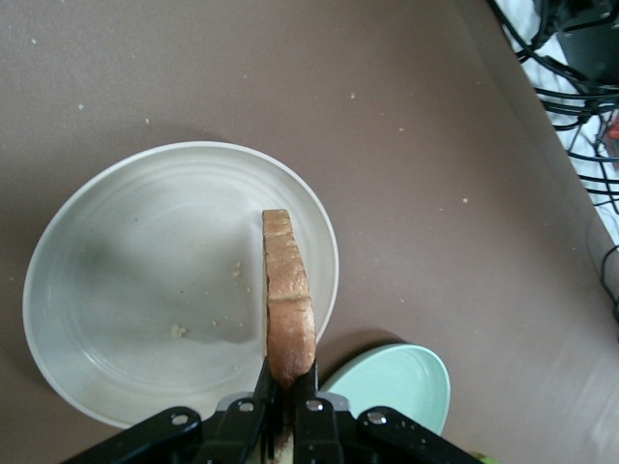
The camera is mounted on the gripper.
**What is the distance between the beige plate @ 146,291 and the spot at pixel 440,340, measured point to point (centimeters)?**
33.6 centimeters.

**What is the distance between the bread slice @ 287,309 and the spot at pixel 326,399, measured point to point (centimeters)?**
3.3 centimeters.

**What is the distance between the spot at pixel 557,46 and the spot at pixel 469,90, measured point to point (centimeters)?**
16.8 centimeters.

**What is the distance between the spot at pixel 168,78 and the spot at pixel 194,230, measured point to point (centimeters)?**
9.7 centimeters.

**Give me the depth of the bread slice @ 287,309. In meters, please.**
0.134 meters.

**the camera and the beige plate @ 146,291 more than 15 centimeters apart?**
Yes.

